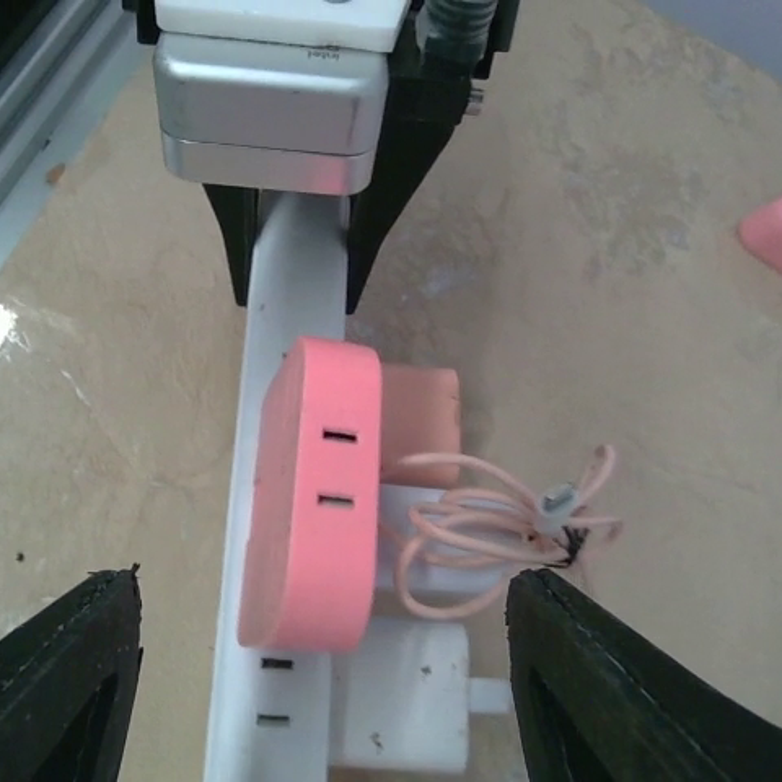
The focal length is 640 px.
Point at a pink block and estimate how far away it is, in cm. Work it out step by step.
Location: (307, 601)
Edges: (301, 649), (335, 343)
Apparent span = sqrt((335 - 301)**2 + (649 - 343)**2) = 308 px
Real span ~ 6.1 cm
Distance from the camera = focal length * real span / apparent span = 640 * 6.1 / 308 = 12.7 cm
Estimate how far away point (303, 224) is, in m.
0.207
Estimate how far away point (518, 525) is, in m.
0.171
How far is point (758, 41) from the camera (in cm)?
51.2
